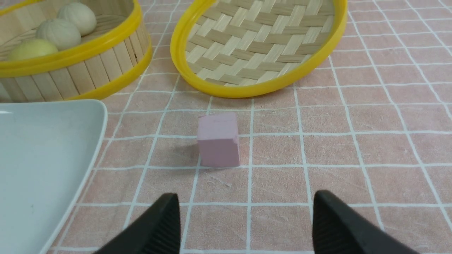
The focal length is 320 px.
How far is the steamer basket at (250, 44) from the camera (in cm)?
40.0
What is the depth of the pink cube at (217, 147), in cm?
28.4
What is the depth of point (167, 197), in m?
0.11
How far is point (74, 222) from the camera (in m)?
0.26
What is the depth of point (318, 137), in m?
0.30
